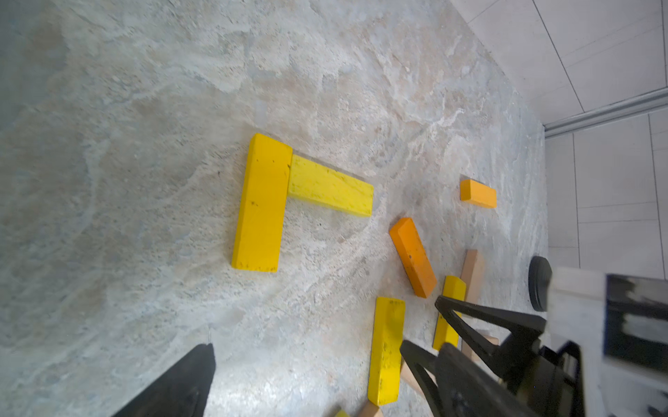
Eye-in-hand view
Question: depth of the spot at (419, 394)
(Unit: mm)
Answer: It's roughly 259 mm from the lens.

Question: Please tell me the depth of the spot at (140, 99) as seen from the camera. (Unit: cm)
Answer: It's about 13.6 cm away.

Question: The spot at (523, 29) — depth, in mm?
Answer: It's about 431 mm away.

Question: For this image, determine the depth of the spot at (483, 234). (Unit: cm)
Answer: 37.6 cm or so.

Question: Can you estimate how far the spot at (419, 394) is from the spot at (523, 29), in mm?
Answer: Somewhere around 599 mm.

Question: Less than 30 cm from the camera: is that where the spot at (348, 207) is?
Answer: yes

